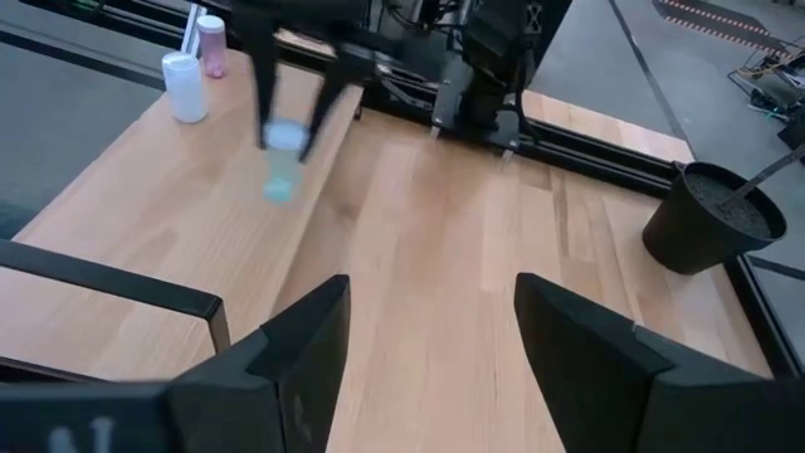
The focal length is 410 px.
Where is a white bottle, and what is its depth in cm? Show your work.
Location: (180, 63)
Opposite edges: (177, 52), (193, 122)
Apparent size = √((193 − 177)² + (122 − 52)²) = 72 px
Physical size ≈ 6.7 cm
Distance = focal length × physical size / apparent size = 410 × 6.7 / 72 = 38.2 cm
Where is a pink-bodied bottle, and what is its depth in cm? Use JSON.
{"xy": [210, 24], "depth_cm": 43.5}
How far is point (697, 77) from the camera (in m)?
3.21
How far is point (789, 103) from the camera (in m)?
3.05
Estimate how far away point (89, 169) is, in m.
0.35
